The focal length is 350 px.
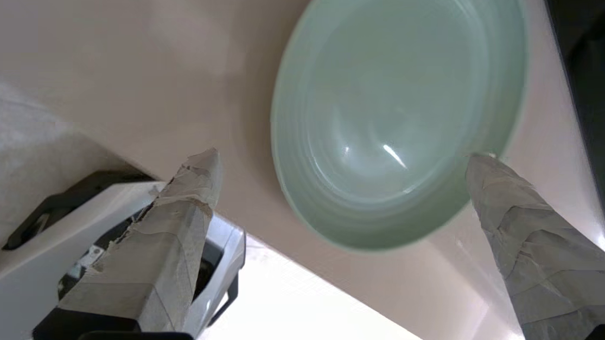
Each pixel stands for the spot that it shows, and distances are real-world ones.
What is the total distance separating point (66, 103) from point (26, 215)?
1.089 metres

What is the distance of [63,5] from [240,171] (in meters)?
0.109

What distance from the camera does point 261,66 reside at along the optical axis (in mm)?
193

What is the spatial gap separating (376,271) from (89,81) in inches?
9.42

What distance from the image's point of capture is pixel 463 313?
385mm

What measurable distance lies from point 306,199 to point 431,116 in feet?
0.368

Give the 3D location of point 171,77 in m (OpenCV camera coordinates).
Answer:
(-0.064, -0.045, 0.177)

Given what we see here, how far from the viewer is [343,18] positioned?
19.7 cm

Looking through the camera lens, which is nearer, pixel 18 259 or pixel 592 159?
pixel 592 159

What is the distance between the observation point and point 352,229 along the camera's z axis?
24.9cm

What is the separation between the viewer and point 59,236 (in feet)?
2.741

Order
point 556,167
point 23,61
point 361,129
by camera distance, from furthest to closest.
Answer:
1. point 556,167
2. point 361,129
3. point 23,61

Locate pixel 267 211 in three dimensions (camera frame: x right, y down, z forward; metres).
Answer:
(-0.022, 0.027, 0.227)

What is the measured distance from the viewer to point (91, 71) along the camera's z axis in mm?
164

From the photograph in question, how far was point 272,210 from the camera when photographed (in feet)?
0.750

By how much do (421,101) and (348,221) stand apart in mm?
98

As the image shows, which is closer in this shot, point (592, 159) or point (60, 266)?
point (592, 159)

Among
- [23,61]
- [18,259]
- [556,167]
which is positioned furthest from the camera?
[18,259]

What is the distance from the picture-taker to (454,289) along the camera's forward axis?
357 millimetres

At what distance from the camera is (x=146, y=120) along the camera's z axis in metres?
0.180

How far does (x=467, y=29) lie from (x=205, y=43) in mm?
172

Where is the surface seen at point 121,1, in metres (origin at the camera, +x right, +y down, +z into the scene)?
(-0.079, -0.073, 0.158)

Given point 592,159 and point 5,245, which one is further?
point 5,245
